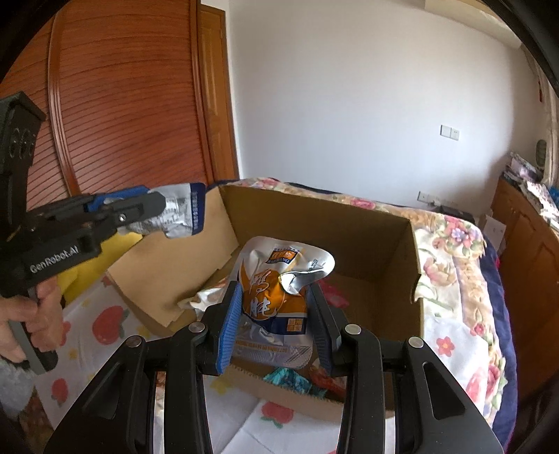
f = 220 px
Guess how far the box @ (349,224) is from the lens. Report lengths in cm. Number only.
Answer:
27.7
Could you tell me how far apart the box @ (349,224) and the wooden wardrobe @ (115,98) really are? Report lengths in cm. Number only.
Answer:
84.6
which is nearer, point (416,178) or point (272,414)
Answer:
point (272,414)
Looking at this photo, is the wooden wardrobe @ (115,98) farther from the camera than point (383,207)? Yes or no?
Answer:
No
